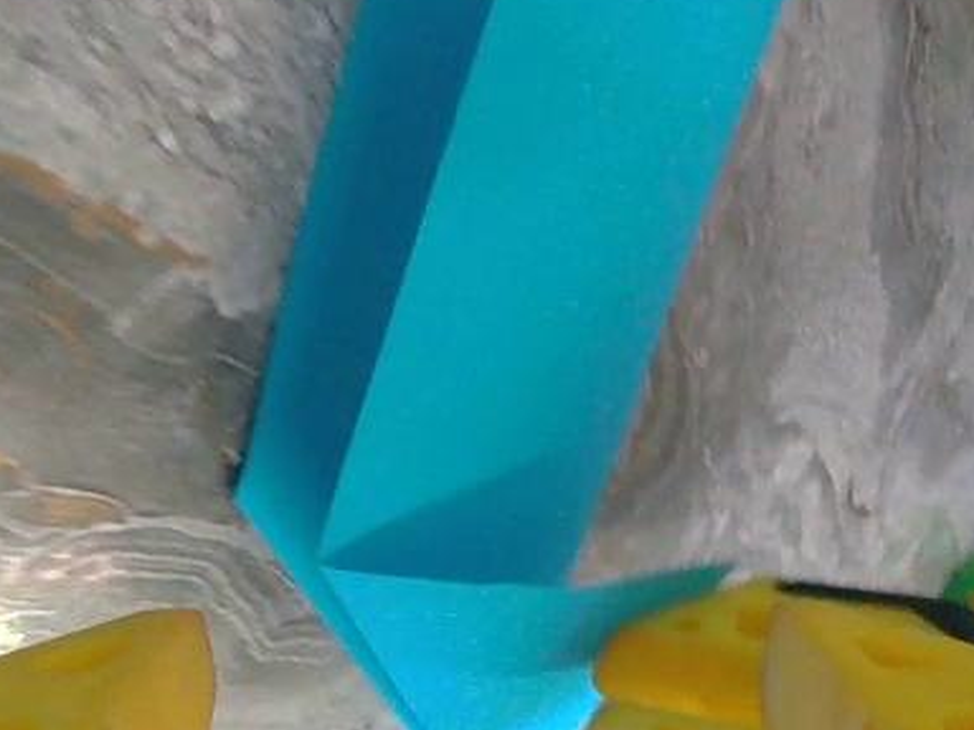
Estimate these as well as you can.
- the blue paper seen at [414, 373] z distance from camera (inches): 5.6
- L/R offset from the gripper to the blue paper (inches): 0.4 left
